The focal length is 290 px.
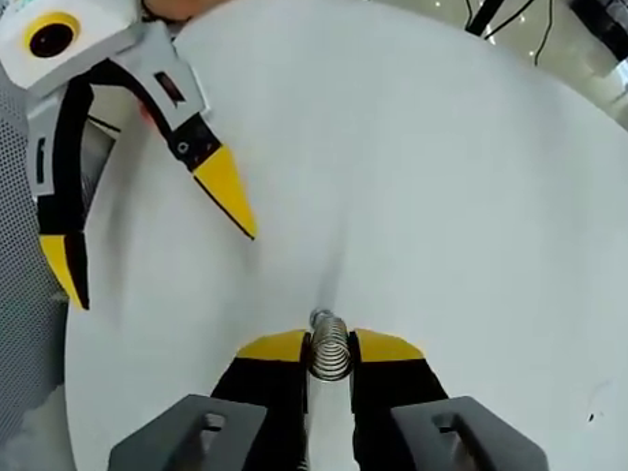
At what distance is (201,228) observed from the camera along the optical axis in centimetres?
19.9

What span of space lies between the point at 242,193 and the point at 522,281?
237mm

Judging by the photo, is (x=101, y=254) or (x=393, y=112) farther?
(x=393, y=112)

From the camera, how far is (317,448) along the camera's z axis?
0.553ft

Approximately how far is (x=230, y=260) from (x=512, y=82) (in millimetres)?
367

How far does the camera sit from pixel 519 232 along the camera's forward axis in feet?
0.70

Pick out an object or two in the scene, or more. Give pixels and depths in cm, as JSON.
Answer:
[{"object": "spring", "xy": [332, 344], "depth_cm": 11.0}]

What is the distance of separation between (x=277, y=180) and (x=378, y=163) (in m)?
0.08

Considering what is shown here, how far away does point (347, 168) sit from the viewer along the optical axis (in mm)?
215

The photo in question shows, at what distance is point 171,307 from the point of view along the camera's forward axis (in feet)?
0.61

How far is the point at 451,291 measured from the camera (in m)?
0.20

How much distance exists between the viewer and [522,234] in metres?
0.21

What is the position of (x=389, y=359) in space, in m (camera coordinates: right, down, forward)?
(0.024, 0.041, 0.085)

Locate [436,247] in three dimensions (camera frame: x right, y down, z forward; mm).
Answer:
(92, 11, 206)

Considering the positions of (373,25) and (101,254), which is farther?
(373,25)

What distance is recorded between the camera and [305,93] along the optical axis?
228mm

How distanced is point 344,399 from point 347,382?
13mm

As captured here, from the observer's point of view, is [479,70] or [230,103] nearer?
[230,103]
